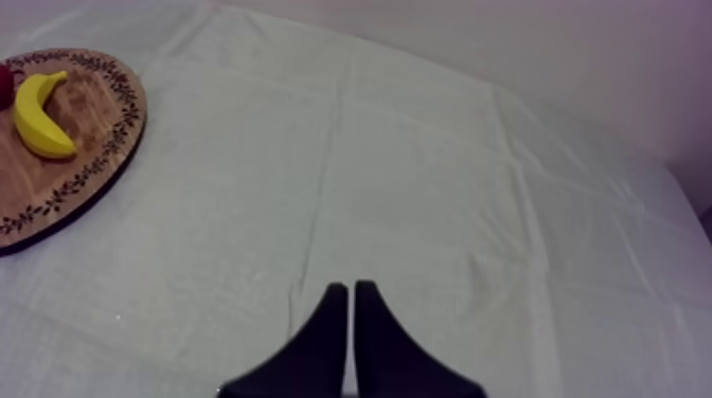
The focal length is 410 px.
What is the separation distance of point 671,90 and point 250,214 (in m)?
0.714

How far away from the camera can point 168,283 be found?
0.867 ft

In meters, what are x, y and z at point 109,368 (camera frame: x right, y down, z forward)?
(-0.165, 0.107, 0.209)

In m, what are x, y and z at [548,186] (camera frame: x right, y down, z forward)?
(0.219, -0.017, 0.467)

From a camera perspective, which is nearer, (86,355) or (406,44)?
(86,355)

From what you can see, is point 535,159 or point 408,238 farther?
point 535,159

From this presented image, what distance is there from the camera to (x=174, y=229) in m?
0.298

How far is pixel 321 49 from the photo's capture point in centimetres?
54.8

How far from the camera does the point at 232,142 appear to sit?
1.247 ft

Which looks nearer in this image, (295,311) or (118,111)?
(295,311)

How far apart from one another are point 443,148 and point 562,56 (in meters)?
0.300

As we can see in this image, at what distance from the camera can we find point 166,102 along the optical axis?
0.395m

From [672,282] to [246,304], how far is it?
19.42 inches

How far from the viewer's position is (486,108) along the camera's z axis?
0.558 meters

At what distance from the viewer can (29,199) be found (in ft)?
0.855

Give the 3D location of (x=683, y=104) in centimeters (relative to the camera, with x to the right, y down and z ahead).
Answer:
(58.6, -17.9, 58.4)

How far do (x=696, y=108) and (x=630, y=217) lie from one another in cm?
34.7

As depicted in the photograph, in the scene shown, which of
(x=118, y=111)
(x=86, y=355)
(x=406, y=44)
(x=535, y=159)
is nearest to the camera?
(x=86, y=355)

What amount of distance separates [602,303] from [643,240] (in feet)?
0.563

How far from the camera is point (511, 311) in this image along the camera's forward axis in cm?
32.2

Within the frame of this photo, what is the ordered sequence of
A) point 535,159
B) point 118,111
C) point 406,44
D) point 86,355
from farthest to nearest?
point 406,44 → point 535,159 → point 118,111 → point 86,355

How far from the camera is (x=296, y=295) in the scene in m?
0.286

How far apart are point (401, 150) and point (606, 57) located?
16.22 inches
